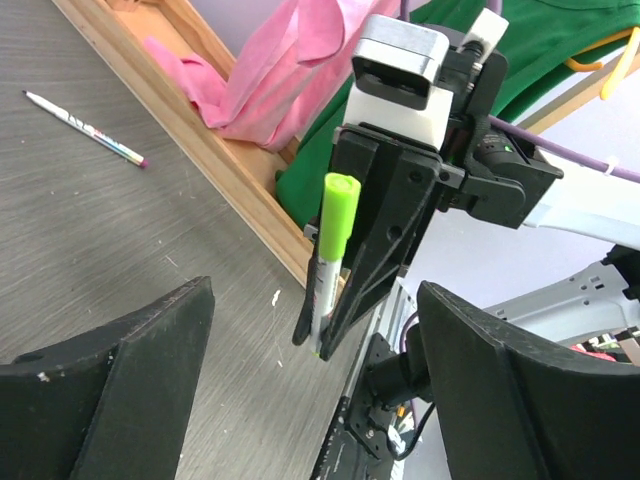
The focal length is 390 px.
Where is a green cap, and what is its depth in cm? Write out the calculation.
Location: (341, 197)
Endpoints: (321, 216), (354, 219)
Size in the image = sqrt((354 - 321)**2 + (219 - 216)**2) = 33 px
True size ~ 1.2 cm
Distance = focal length * true size / size in the image = 390 * 1.2 / 33 = 14.2 cm
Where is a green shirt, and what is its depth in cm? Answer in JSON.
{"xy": [547, 30], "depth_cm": 39.5}
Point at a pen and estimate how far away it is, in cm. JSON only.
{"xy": [61, 114], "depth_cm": 40.4}
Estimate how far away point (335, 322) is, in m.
0.215
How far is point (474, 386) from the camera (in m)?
0.095
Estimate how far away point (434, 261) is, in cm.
81.4
